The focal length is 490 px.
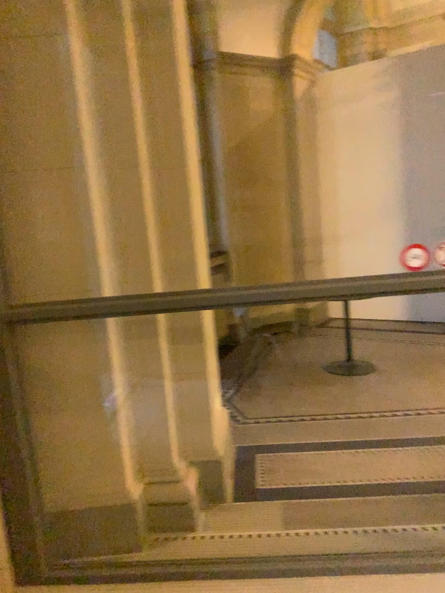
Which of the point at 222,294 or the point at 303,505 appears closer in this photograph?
the point at 222,294

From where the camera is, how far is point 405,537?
6.89 ft

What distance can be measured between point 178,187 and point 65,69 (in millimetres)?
690

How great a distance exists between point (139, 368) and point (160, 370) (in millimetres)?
113

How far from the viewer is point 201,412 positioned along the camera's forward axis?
263 centimetres

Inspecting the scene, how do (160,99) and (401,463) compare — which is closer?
(160,99)

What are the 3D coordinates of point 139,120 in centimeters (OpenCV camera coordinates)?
(-37, -77, 223)

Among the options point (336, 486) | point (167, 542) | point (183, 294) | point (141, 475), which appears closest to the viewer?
point (183, 294)

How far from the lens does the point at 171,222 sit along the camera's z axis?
2389mm

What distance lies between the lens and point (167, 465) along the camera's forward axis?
2.45m

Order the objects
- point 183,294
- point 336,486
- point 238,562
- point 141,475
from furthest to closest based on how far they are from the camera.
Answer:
point 336,486
point 141,475
point 238,562
point 183,294

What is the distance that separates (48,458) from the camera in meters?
2.17

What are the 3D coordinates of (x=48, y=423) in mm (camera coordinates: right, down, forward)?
(-754, 585, 2146)

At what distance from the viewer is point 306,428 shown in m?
3.22

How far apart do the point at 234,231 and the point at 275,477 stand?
154cm

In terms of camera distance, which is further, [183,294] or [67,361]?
[67,361]

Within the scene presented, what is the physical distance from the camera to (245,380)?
4.19 metres

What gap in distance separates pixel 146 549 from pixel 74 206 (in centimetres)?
150

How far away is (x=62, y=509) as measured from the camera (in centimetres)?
219

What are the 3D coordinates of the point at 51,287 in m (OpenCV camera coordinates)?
(-0.71, -0.01, 2.06)

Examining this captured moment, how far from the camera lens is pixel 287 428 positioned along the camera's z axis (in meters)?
3.26

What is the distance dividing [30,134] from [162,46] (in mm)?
779

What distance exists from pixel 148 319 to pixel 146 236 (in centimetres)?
39
